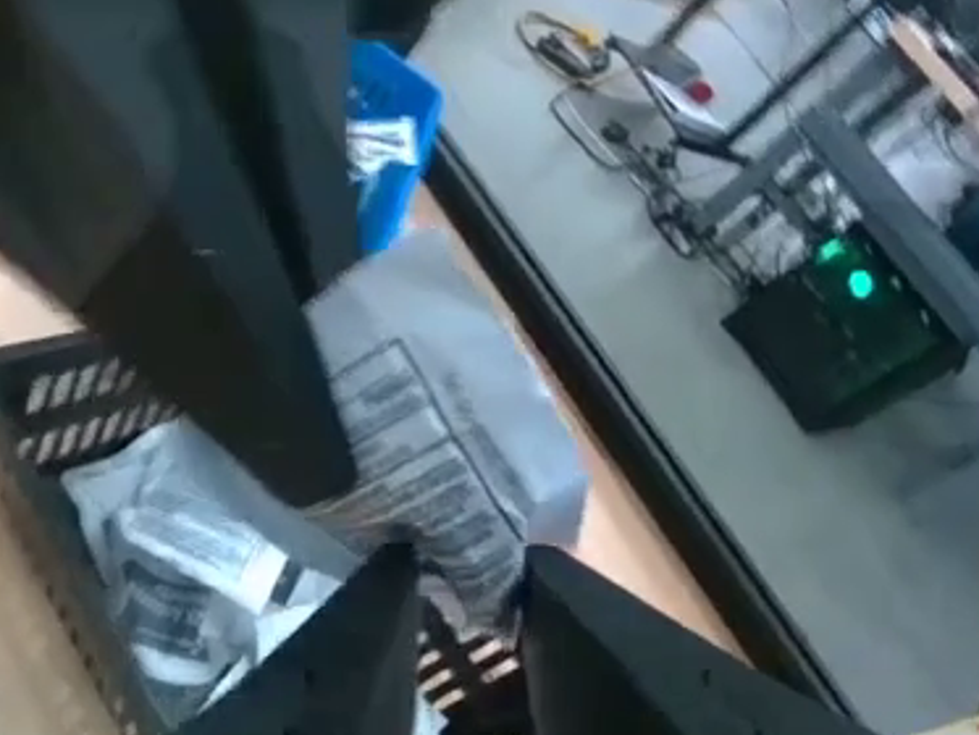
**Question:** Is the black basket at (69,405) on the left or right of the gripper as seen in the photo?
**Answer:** Left

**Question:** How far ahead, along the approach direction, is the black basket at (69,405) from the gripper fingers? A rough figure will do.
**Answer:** Approximately 5 inches

